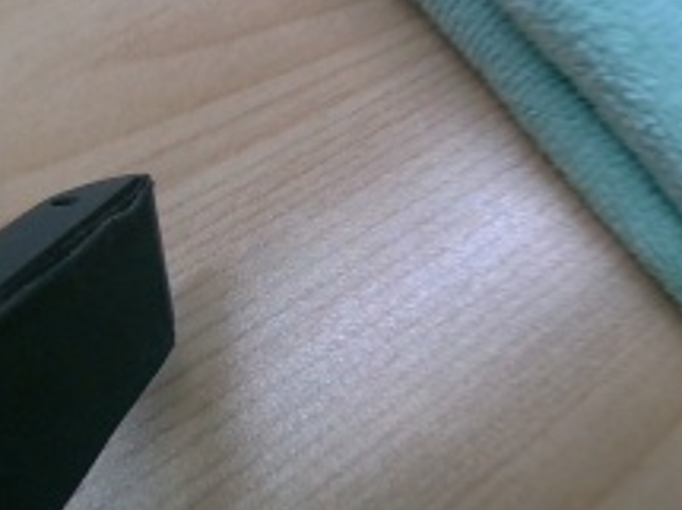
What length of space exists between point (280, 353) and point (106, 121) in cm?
5.1

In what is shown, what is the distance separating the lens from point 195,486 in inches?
4.01

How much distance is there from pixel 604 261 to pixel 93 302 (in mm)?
72

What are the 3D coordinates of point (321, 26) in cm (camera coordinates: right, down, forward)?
(-0.3, -4.2, 12.5)

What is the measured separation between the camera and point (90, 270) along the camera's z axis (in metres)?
0.08

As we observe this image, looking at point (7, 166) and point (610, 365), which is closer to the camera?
point (610, 365)

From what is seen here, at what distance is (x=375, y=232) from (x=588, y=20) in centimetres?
4.6

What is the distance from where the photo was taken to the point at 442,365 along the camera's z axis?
0.337 ft

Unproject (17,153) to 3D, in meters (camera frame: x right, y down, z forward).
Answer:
(-0.052, -0.017, 0.123)

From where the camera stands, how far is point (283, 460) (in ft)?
0.33

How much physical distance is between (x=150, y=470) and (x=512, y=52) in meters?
0.08

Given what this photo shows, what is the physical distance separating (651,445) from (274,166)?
2.88 inches

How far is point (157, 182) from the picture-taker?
118 millimetres

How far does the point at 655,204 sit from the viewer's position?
88 mm

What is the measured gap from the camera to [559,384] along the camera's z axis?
0.10 meters

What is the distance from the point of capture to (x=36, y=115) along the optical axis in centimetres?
12.5

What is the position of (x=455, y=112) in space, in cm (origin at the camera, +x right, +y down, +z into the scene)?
(2.0, -2.5, 11.7)

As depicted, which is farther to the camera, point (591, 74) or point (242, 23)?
point (242, 23)

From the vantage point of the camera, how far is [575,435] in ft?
0.32

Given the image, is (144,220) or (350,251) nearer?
(144,220)

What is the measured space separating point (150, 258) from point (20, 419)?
24 mm
